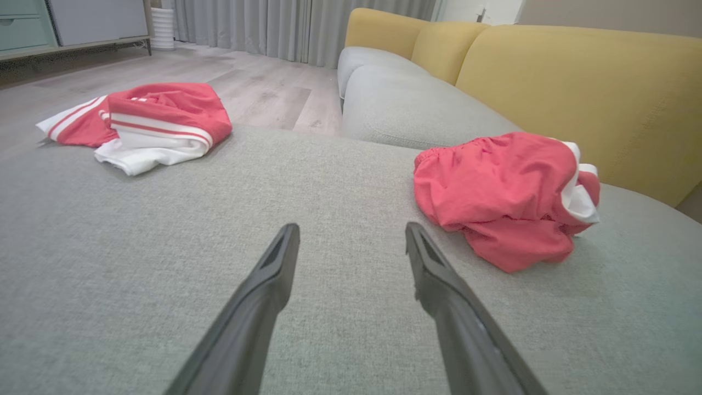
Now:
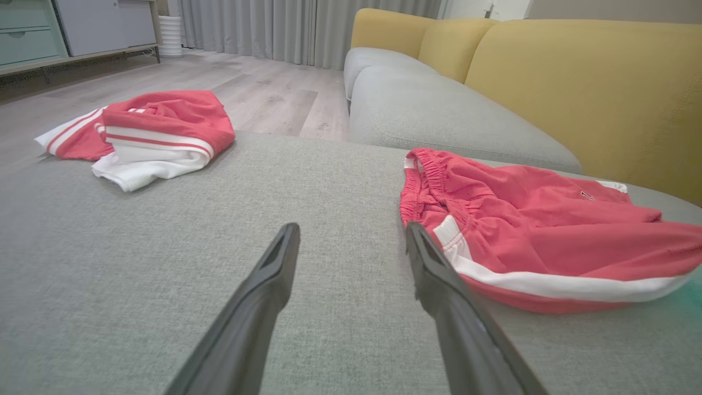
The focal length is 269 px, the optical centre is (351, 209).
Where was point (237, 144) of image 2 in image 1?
[234, 135]
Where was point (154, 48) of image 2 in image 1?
[146, 40]
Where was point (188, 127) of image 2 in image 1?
[189, 117]
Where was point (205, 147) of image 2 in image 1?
[205, 137]
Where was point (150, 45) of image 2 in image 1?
[142, 37]
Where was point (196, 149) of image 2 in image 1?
[196, 138]
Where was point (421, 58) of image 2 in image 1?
[414, 59]
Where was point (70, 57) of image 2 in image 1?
[60, 46]
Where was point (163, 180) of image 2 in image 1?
[164, 166]
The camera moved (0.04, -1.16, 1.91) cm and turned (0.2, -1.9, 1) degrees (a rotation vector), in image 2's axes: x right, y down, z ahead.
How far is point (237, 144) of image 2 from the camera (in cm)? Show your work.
In image 1: (234, 135)
Lens distortion: small
Corrected for the turn = (234, 135) rotated by (-0.2, 1.9, -1) degrees = (243, 139)
Parallax in x = 243 − 237 = 6 px, too small to triangulate
Depth by eye ≈ 35.1 cm
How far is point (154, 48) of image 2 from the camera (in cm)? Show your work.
In image 1: (146, 40)
Lens distortion: too large to triangulate
Depth by eye ≈ 229.5 cm
